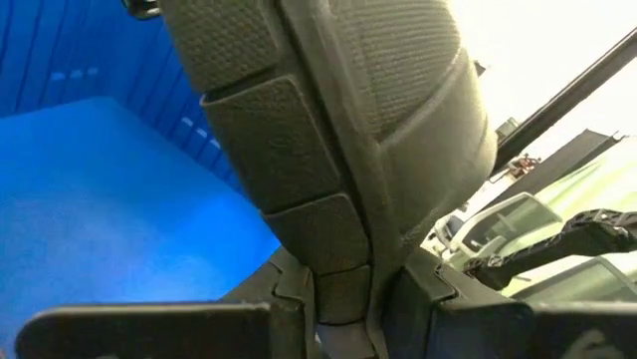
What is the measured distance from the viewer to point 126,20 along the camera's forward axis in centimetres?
51.5

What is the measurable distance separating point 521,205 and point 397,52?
3.017m

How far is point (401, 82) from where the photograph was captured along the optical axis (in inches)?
2.54

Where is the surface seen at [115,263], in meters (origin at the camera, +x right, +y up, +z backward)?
(-0.259, -0.103, -0.404)

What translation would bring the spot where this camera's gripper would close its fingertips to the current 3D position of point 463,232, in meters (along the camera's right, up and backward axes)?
(1.207, -0.412, -2.628)

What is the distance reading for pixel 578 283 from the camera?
72.27 inches

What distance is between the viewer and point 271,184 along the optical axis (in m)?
0.065

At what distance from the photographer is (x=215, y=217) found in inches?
22.35

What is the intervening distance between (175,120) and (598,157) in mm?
3268

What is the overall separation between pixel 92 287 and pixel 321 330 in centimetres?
39.5

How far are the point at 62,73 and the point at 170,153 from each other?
0.646 feet

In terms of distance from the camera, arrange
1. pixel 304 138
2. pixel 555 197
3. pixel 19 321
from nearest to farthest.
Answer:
pixel 304 138, pixel 19 321, pixel 555 197

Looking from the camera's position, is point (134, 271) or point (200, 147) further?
point (200, 147)

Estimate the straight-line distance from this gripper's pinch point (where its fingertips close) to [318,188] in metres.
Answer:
0.049

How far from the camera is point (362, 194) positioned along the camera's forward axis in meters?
0.066

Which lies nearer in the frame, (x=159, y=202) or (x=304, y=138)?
(x=304, y=138)

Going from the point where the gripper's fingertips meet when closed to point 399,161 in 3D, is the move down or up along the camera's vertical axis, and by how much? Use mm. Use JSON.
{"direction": "up", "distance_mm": 23}

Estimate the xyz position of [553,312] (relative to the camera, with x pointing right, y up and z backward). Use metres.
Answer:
(0.025, -0.014, -0.035)

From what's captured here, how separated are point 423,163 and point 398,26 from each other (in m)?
0.028

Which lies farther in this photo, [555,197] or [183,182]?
[555,197]

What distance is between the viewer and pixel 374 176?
0.211 feet

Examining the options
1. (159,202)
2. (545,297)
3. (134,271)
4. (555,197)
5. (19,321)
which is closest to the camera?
(19,321)

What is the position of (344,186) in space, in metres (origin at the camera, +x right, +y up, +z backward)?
(0.005, -0.001, -0.065)

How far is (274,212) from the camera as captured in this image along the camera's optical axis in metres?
0.068

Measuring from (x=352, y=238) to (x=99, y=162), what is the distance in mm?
546

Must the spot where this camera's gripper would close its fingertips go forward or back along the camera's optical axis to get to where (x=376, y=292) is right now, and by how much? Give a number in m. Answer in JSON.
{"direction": "back", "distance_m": 0.031}

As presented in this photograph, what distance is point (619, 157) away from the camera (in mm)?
2508
